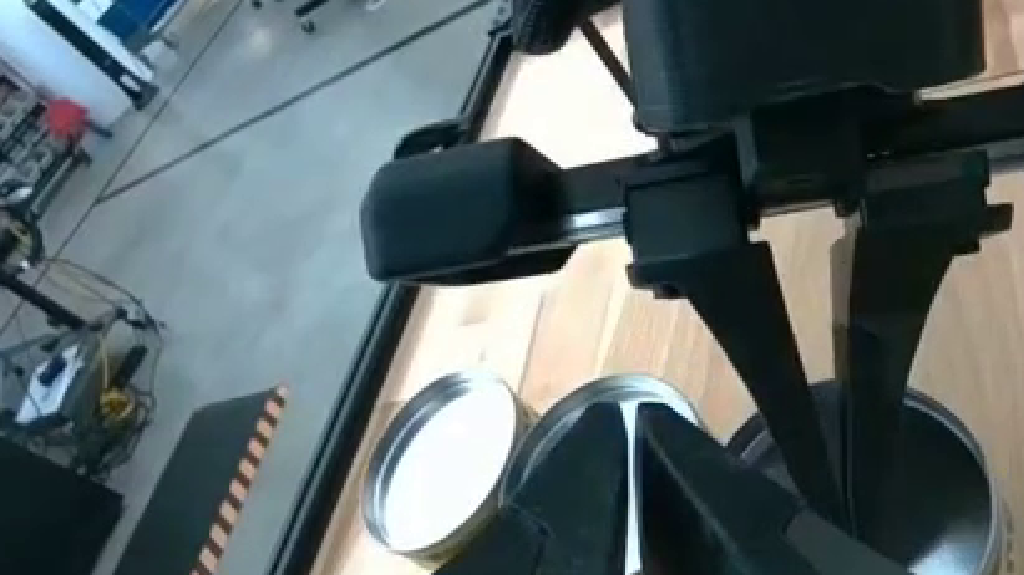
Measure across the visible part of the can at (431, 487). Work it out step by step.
Actual size ≈ 6.8 cm
Edge pixels: (402, 553), (483, 371)
Size in pixels = √((483 − 402)² + (553 − 371)²) = 199 px
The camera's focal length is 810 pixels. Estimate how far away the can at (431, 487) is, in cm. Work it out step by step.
Distance = focal length × actual size / size in pixels = 810 × 6.8 / 199 = 27.7 cm
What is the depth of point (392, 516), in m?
0.28
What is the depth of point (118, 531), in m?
2.52
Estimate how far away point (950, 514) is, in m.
0.18
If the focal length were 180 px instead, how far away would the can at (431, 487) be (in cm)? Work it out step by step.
Distance = focal length × actual size / size in pixels = 180 × 6.8 / 199 = 6.2 cm
